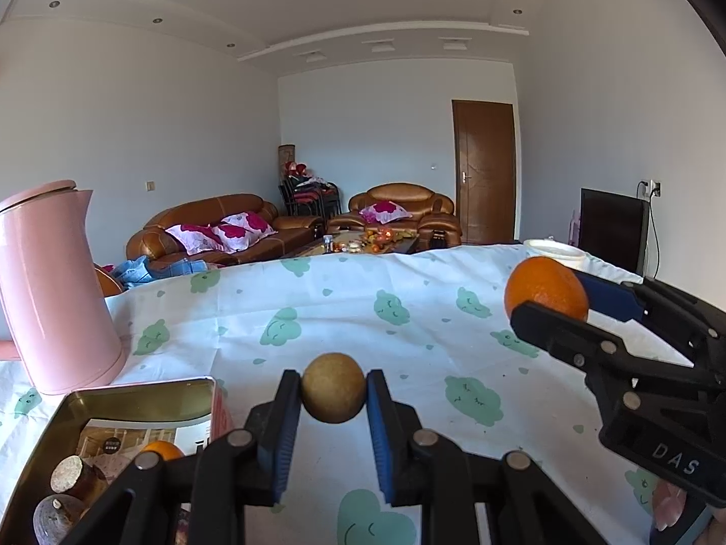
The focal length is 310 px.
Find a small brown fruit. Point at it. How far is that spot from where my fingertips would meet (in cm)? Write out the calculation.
Where the fingertips would meet: pixel (332, 381), depth ≈ 13.1 cm
Small brown fruit: pixel (334, 394), depth ≈ 10.4 cm
Ahead = object depth − fingertip depth = 10.4 − 13.1 = -2.7 cm
Right of the fingertips ≈ 0.1 cm
Down from the fingertips ≈ -0.3 cm
Total distance = √(ahead² + right² + down²) = √((-2.7)² + 0.1² + (-0.3)²) = 2.7 cm
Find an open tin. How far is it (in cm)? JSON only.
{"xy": [139, 395], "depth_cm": 20.3}
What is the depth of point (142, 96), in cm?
200.0
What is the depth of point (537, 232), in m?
3.071
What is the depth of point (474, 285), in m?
0.428
